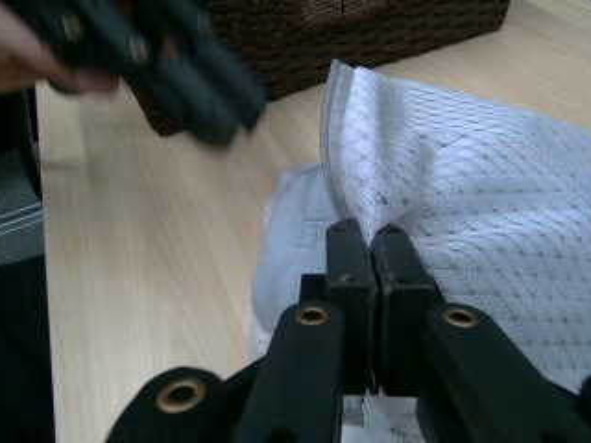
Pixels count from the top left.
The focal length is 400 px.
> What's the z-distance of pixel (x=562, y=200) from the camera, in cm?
14.6
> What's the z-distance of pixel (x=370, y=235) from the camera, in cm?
10.4
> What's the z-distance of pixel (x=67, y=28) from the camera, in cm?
15.6
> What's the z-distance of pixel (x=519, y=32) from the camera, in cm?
40.7
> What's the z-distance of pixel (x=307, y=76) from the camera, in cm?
37.1
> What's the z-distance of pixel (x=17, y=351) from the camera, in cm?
32.7
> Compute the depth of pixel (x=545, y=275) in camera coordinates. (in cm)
12.8
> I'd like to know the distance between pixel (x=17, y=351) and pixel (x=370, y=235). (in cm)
33.9
